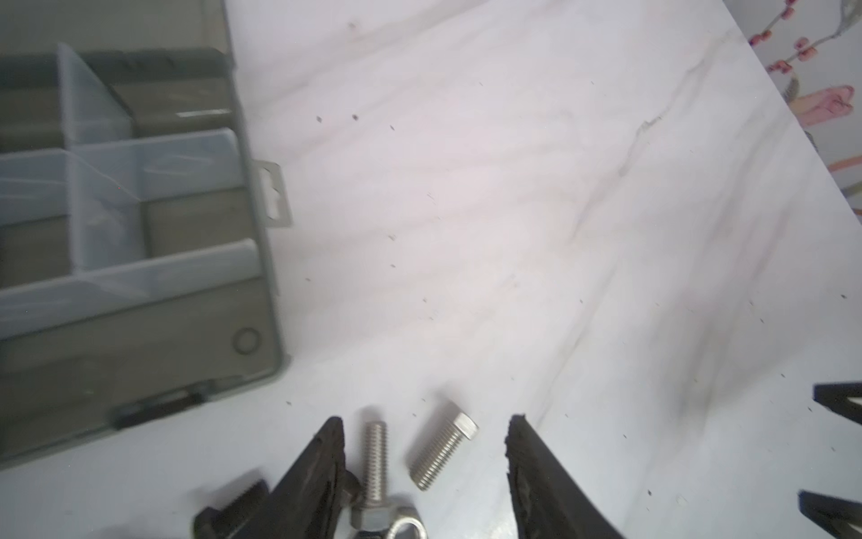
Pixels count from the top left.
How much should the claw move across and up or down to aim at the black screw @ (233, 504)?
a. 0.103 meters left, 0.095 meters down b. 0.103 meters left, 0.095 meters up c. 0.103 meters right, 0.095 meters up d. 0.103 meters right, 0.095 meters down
a
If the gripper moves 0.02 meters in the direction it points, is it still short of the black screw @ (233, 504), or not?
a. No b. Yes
b
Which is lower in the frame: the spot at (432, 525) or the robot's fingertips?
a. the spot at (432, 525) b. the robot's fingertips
a
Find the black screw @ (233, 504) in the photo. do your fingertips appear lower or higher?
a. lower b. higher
b
